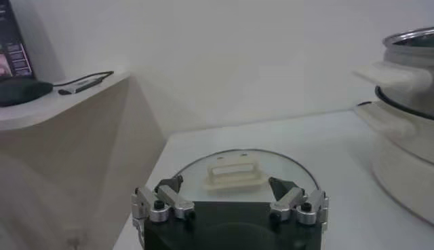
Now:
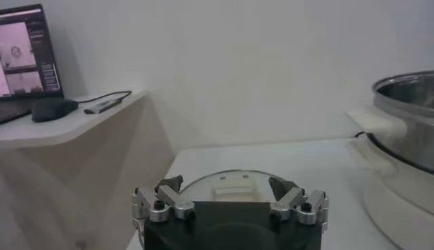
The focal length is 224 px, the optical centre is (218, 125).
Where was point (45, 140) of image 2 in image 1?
[9, 123]
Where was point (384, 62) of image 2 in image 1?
[385, 25]
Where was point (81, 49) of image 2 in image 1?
[52, 28]
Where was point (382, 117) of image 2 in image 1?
[400, 70]
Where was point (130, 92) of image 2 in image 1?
[112, 72]
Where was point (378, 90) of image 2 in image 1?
[388, 46]
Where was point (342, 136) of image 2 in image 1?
[341, 109]
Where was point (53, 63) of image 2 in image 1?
[21, 43]
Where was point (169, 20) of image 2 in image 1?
out of view
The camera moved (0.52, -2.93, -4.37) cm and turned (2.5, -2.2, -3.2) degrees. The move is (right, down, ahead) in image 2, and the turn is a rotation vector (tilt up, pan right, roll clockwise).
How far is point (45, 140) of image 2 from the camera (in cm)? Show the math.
Match in image 1: (9, 123)
Lens distortion: small
Corrected for the turn = (9, 123) rotated by (-2.5, 2.2, 3.2) degrees = (25, 122)
Disparity in x = 25 - 45 = -20 px
Pixels from centre = 25 - 218 = -193 px
Depth = (focal length · move right - pixels from centre · move ahead) / disparity = (224 · 0.52 - (-193) · (-4.37)) / (-20) = (116.48 - 843.41) / (-20) = -726.93 / (-20) = 36.3 cm
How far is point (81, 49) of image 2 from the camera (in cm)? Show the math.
Match in image 1: (52, 28)
Lens distortion: small
Corrected for the turn = (52, 28) rotated by (-2.5, 2.2, 3.2) degrees = (73, 33)
Disparity in y = 33 - 49 = -16 px
Pixels from centre = 33 - 125 = -92 px
Depth = (focal length · move down - pixels from centre · move ahead) / disparity = (224 · (-2.93) - (-92) · (-4.37)) / (-16) = (-656.32 - 402.04) / (-16) = -1058.36 / (-16) = 66.1 cm
